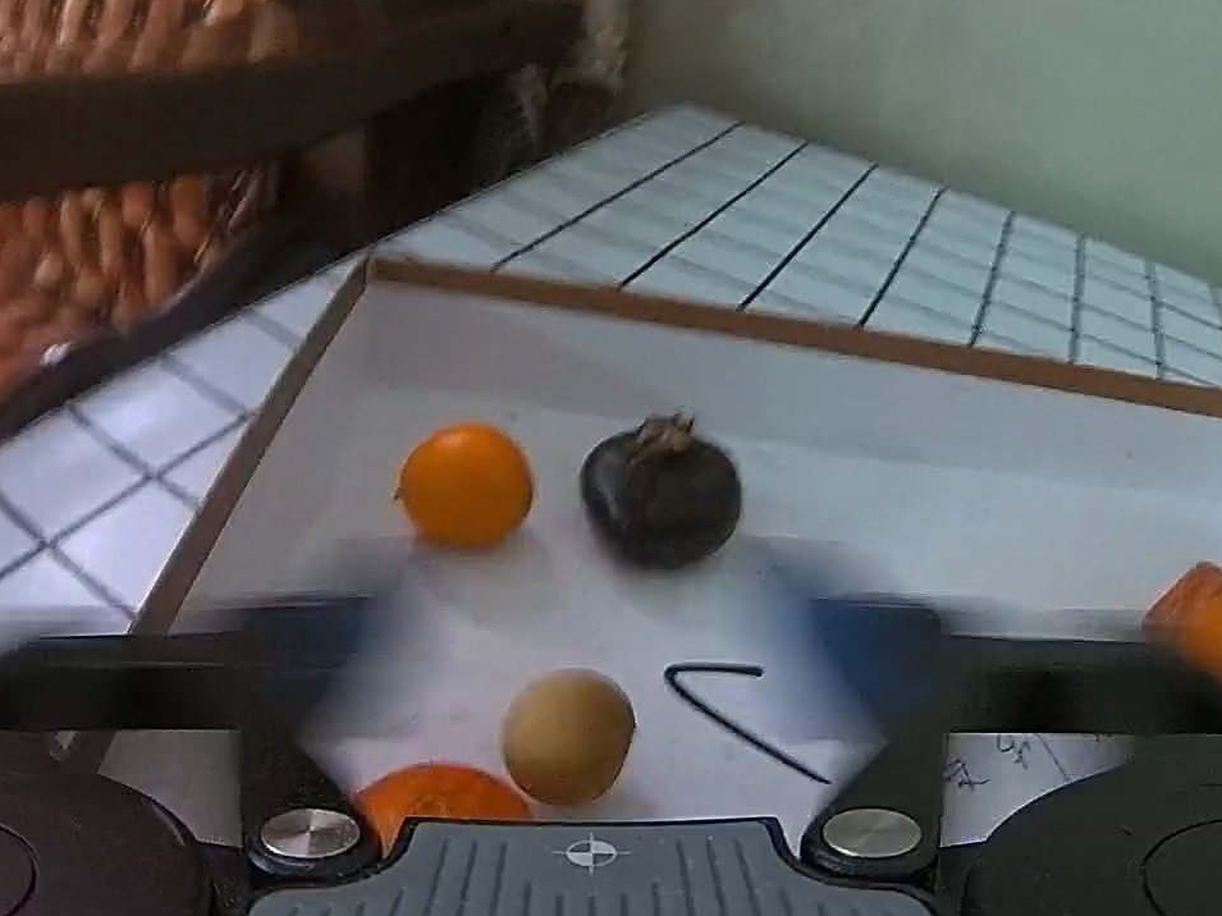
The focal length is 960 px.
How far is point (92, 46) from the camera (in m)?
0.584
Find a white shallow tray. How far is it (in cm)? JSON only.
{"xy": [850, 392], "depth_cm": 29.3}
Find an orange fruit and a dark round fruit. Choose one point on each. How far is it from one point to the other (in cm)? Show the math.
Orange fruit: pixel (466, 484), depth ≈ 23.4 cm
Dark round fruit: pixel (660, 494), depth ≈ 24.0 cm
Difference across the image ≈ 4.9 cm
Depth difference = 24.0 - 23.4 = 0.6 cm
Total distance = sqrt(difference across the image^2 + depth difference^2) = sqrt(4.9^2 + 0.6^2) = 4.9 cm
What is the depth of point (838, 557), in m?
0.260
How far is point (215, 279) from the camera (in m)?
0.504
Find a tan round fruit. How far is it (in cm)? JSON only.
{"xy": [568, 737], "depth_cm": 16.7}
